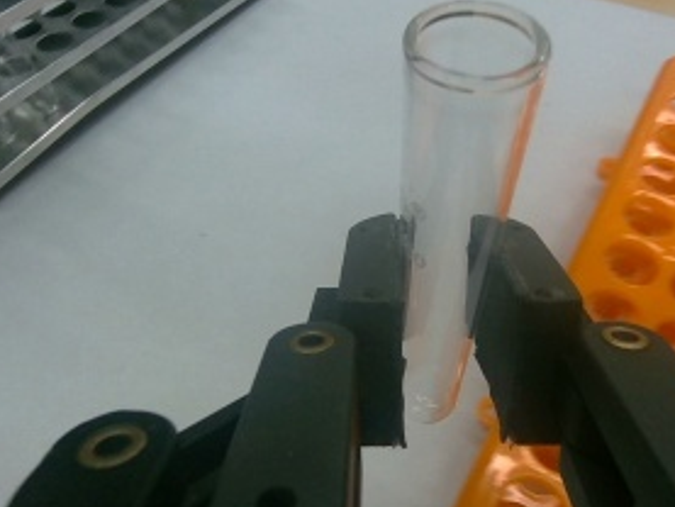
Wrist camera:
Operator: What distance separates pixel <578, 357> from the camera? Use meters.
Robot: That's 0.070 m.
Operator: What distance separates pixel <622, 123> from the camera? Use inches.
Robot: Estimated at 10.7 in.
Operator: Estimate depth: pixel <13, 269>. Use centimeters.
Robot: 26.3 cm or so.
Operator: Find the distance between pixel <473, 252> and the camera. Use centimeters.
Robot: 8.2 cm.
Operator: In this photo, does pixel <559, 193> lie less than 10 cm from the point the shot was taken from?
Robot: nope
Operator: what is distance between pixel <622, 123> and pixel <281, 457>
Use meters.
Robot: That's roughly 0.284 m.
